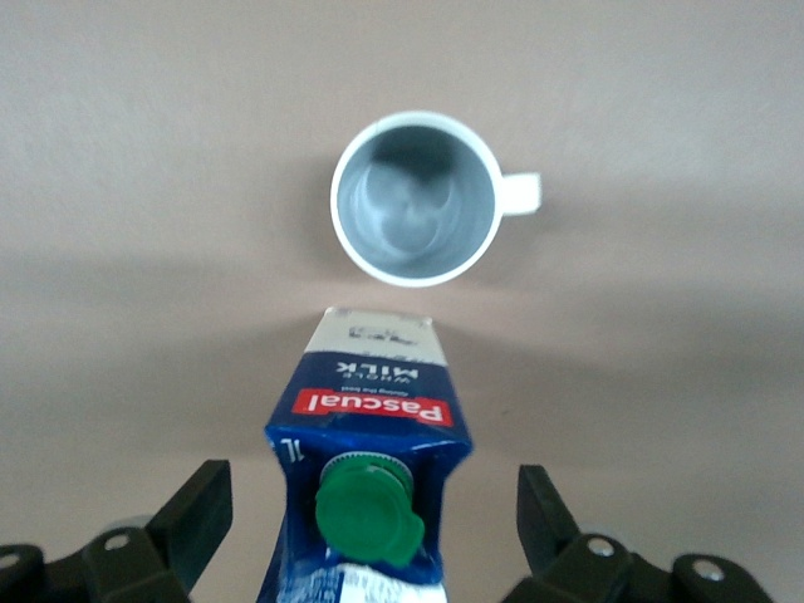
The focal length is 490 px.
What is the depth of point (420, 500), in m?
0.164
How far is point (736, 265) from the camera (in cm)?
34.2
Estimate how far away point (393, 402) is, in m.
0.188
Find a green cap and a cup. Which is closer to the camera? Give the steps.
Green cap: pixel (367, 521), depth: about 14.8 cm
Cup: pixel (422, 195), depth: about 31.8 cm
Comparison: 14.8 < 31.8
Closer to the camera: green cap
